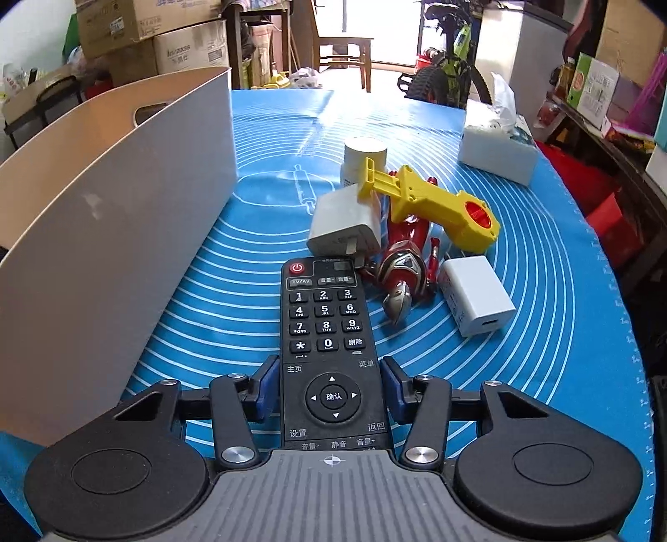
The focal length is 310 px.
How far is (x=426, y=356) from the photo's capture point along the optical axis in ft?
0.579

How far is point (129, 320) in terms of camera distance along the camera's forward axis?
147mm

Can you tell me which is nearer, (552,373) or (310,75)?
(552,373)

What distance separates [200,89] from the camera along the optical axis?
154 mm

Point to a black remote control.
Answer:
[325, 317]

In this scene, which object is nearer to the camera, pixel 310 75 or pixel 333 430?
pixel 333 430

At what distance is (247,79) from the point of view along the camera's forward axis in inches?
49.20

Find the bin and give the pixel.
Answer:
[125,208]

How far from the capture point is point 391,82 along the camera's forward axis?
2.132 meters

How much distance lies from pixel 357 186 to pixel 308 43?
2028mm

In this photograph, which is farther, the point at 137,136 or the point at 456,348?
the point at 456,348

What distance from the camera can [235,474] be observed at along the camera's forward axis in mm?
51

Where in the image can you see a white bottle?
(361, 157)

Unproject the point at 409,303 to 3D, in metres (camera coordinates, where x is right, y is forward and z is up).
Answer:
(0.044, 0.176, -0.006)

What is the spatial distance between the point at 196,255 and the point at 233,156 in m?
0.092

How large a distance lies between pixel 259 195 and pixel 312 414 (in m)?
0.216

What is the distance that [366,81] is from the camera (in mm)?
1657

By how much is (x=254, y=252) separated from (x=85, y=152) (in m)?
0.246

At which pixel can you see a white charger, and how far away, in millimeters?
(475, 296), 176 millimeters

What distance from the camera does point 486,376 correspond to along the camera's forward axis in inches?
6.58

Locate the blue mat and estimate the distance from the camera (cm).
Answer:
[542,333], 18.4 cm

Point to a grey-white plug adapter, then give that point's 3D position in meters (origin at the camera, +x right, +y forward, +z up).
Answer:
[346, 225], at (0.009, 0.192, 0.043)

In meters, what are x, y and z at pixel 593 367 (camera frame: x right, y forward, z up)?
(0.192, 0.165, -0.055)
